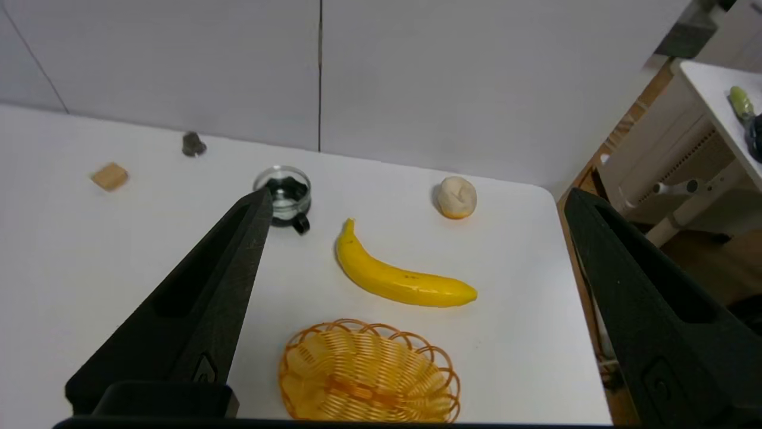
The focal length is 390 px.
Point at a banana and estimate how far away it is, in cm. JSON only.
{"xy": [399, 276], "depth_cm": 46.7}
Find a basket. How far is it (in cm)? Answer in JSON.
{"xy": [369, 381], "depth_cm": 39.4}
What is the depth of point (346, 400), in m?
0.384
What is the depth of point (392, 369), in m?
0.400
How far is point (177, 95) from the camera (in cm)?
55.8
